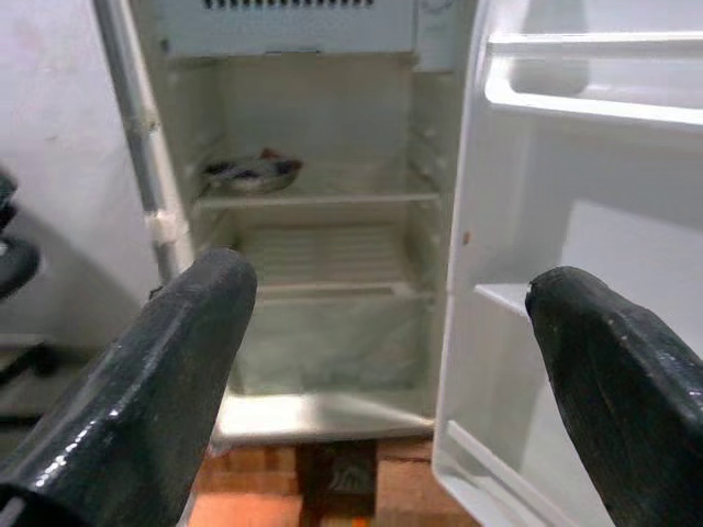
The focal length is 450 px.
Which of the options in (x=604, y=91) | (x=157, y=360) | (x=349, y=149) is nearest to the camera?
(x=157, y=360)

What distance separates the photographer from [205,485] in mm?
849

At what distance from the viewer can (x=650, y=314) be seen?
0.242ft

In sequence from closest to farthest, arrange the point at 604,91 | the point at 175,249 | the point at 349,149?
the point at 604,91 → the point at 175,249 → the point at 349,149

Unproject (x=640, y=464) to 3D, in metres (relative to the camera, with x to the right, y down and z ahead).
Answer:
(0.043, 0.031, 0.065)

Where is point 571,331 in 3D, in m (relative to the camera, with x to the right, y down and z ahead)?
(0.042, 0.014, 0.083)

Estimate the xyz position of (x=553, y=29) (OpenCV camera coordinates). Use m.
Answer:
(0.183, -0.208, 0.397)

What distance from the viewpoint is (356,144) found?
34.98 inches

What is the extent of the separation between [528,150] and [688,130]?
0.150m

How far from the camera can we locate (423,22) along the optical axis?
1.874ft

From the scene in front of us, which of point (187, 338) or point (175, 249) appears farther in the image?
point (175, 249)

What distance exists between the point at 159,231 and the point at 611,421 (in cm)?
59.9

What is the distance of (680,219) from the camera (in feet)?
1.198

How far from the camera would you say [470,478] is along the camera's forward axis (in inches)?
24.33

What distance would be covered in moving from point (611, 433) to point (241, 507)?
3.008 ft

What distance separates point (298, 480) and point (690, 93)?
84.0cm

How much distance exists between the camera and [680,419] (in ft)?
0.190

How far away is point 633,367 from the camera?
0.066m

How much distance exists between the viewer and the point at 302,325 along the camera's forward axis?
0.792 meters

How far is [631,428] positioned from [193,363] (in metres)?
0.069

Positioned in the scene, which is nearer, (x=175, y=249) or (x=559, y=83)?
(x=559, y=83)

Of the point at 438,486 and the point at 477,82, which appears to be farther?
the point at 438,486

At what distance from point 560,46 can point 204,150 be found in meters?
0.543
